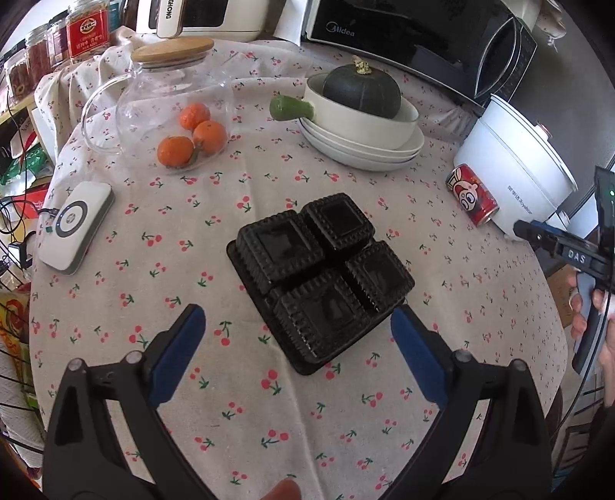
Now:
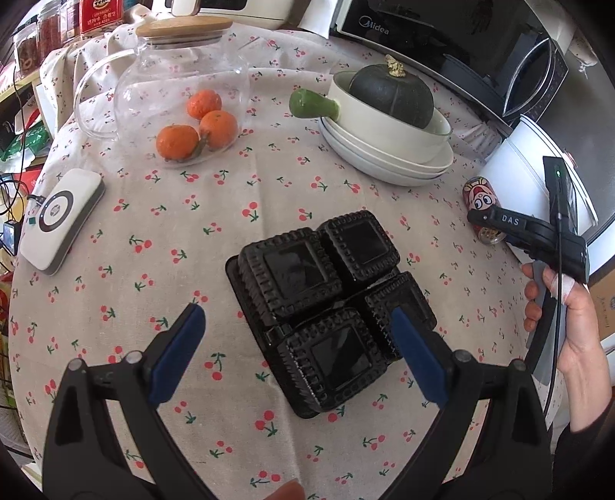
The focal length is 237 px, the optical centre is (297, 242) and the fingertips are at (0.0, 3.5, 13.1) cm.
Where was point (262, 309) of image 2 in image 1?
[258, 278]
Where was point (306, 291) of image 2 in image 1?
[294, 258]
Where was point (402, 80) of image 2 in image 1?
[368, 77]
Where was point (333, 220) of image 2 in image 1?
[313, 203]
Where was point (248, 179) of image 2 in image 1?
[240, 178]
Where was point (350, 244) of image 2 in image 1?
[328, 220]
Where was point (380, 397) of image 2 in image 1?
[372, 356]
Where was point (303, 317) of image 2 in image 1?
[293, 281]
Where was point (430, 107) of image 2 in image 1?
[396, 98]
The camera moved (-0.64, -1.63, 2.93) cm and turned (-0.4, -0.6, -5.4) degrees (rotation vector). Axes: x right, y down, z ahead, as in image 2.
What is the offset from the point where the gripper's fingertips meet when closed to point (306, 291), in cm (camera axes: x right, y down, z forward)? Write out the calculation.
Same point in image 1: (294, 258)
Lens distortion: small
Without the rotation = (294, 258) rotated by (0.4, 0.6, 5.4) degrees = (295, 256)
Shift in y = 256 − 291 = -35 px
Pixels from centre = 256 − 242 = 14 px
Depth = (focal length × move down − pixels from centre × move ahead) / shift = (237 × (-1.63) − 14 × 2.93) / (-35) = (-386.31 − 41.02) / (-35) = -427.33 / (-35) = 12.2 cm
Right of the camera = (x − centre x) × depth / focal length = (306 − 297) × 12.2 / 237 = 0.5 cm
Down from the camera = (y − centre y) × depth / focal length = (291 − 242) × 12.2 / 237 = 2.5 cm
From the fingertips = (right, down, depth) − fingertips = (0.5, 2.5, 12.2) − (0.0, 3.5, 13.1) = (0.5, -1.0, -0.9) cm
Would the fingertips close on that exact spot? maybe
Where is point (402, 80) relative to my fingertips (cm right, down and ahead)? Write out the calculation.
Same point in image 1: (368, 77)
Lens distortion: too large to triangulate
Depth by eye ≈ 18.6 cm
Right of the camera ≈ 10.9 cm
Down from the camera ≈ -16.8 cm
From the fingertips = (right, down, depth) − fingertips = (10.9, -16.8, 18.6) − (0.0, 3.5, 13.1) = (10.9, -20.3, 5.5) cm
Would the fingertips close on that exact spot? no
